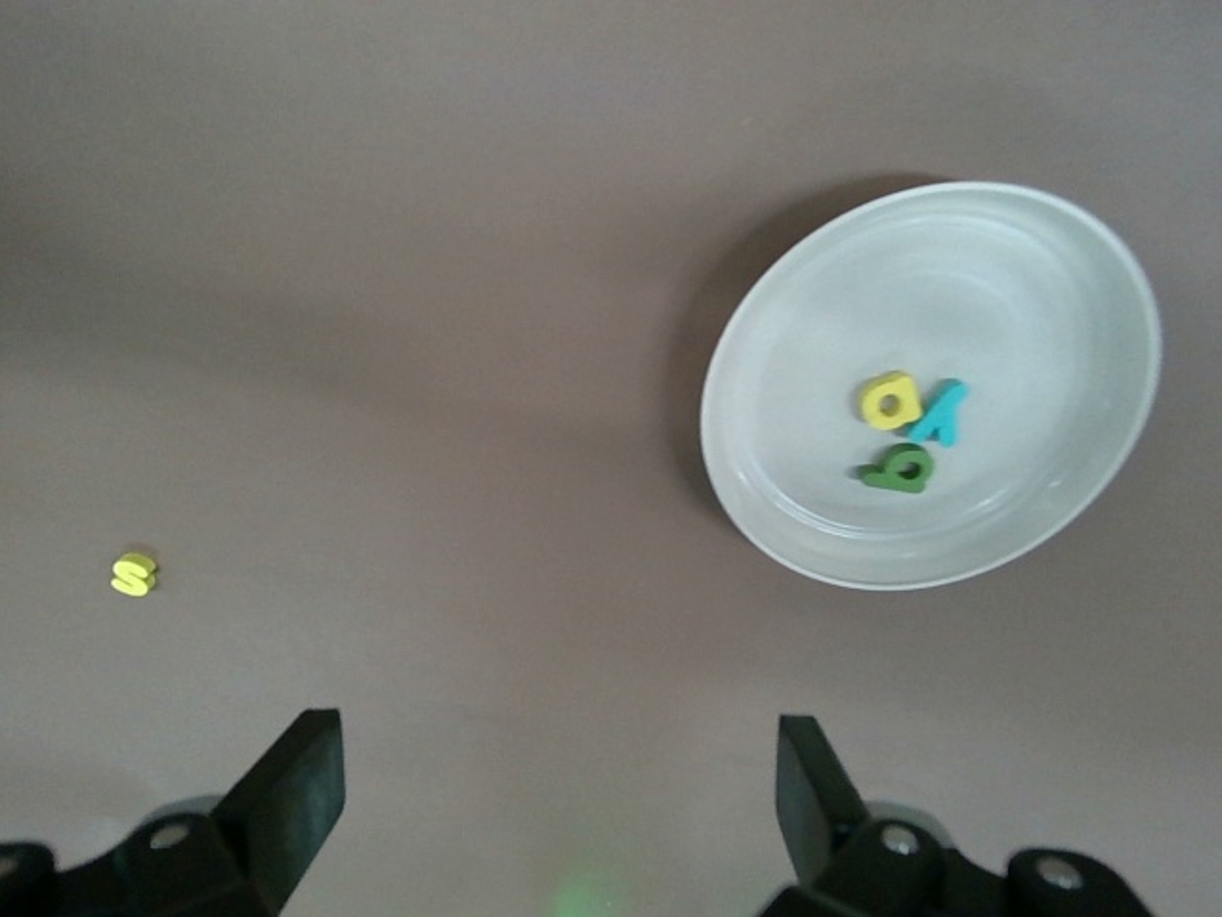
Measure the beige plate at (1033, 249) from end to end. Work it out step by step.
Physical size ≈ 19.8 cm
Edges: (717, 492), (1146, 278)
Size in the image = √((1146 − 717)² + (492 − 278)²) = 479 px
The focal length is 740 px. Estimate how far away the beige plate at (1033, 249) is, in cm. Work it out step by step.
Distance = focal length × physical size ÷ size in the image = 740 × 19.8 ÷ 479 = 30.6 cm
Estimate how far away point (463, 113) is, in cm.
29.9
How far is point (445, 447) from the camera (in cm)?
37.4
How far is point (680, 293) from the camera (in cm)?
33.2
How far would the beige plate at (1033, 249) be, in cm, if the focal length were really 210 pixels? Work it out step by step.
Distance = focal length × physical size ÷ size in the image = 210 × 19.8 ÷ 479 = 8.7 cm
